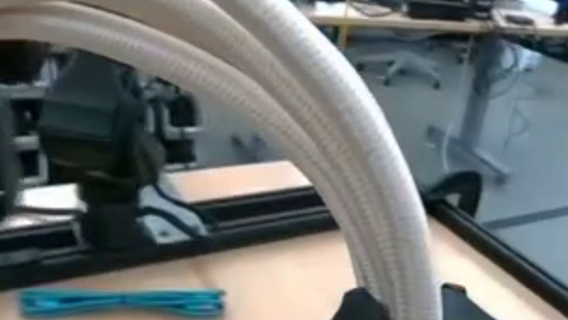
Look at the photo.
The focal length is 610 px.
**Question:** Find the depth of the point at x=479, y=57. Report lengths in cm.
**Answer:** 292 centimetres.

**Question:** How distant is the point at x=262, y=266 from the point at x=531, y=8? Report lengths in cm.
**Answer:** 289 centimetres.

**Question:** How much more distant from the viewpoint is the point at x=531, y=8 than the point at x=262, y=266? Report lengths in cm.
**Answer:** 244 centimetres.

